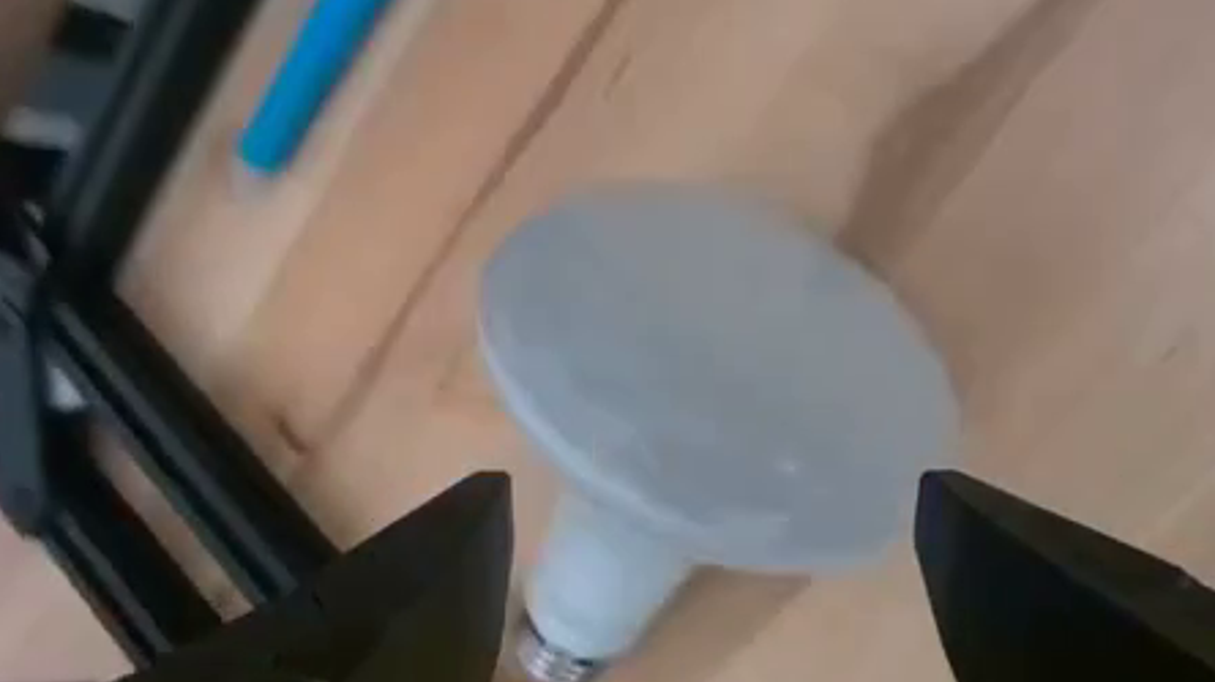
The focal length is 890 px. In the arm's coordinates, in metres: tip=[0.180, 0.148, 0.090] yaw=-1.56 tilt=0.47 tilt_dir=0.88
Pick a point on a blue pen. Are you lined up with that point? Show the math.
Blue pen: pixel (337, 17)
Going straight down, the gripper lands at: (846, 426)
Gap right in the image ≈ -0.137 m
Gap up in the image ≈ 0.107 m
Image right, in the arm's axes = (cos(yaw), sin(yaw)) = (cos(-1.56), sin(-1.56)) = (0.011, -1.000)
Image up, in the arm's axes = (-sin(yaw), cos(yaw)) = (1.000, 0.011)
Move = gap right × image right + gap up × image up = -0.137 × (0.011, -1.000) + 0.107 × (1.000, 0.011) = (0.105, 0.138) m
Target = tip + move = (0.180, 0.148) + (0.105, 0.138) = (0.285, 0.286) m
Length of the move = √(0.105² + 0.138²) = 0.173 m
Lined up (within 0.02 m)? 0.173 ≥ 0.02, so no
